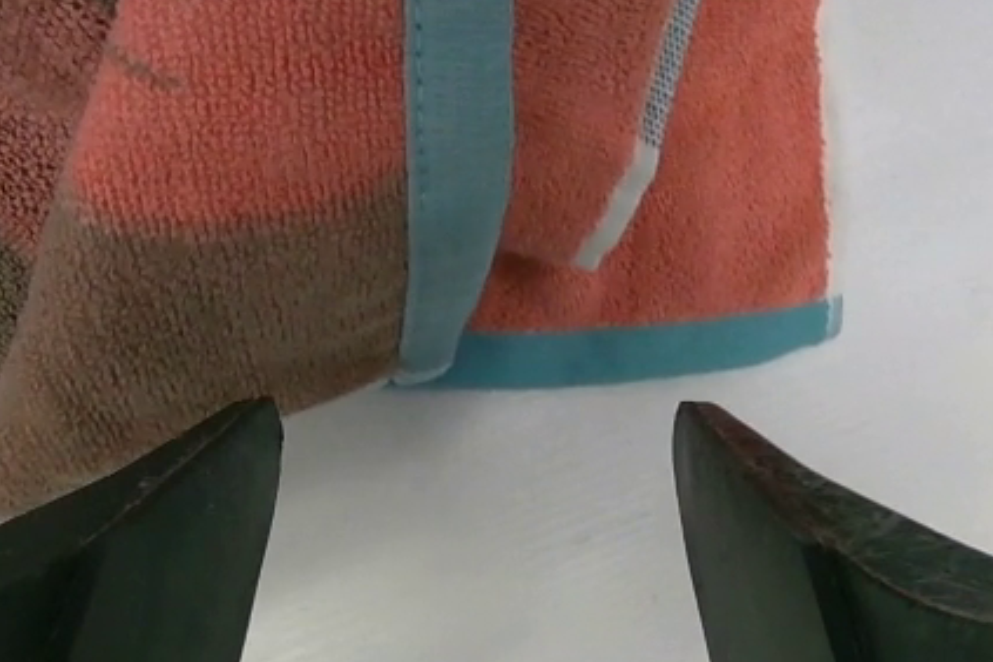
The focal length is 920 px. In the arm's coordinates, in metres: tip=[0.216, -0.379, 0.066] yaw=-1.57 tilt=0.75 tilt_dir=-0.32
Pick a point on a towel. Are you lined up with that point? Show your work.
Towel: at (95, 38)
Spot straight below the gripper: (438, 377)
Error right in the picture ≈ -0.053 m
Error up in the picture ≈ 0.059 m
Picture right, in the arm's axes = (cos(yaw), sin(yaw)) = (cos(-1.57), sin(-1.57)) = (0.001, -1.000)
Picture up, in the arm's axes = (-sin(yaw), cos(yaw)) = (1.000, 0.001)
Move = error right * picture right + error up * picture up = -0.053 * (0.001, -1.000) + 0.059 * (1.000, 0.001) = (0.059, 0.053) m
Target = tip + move = (0.216, -0.379) + (0.059, 0.053) = (0.275, -0.326) m
Length of the move = sqrt(0.059^2 + 0.053^2) = 0.079 m
Lined up (within 0.02 m)? 0.079 >= 0.02, so no
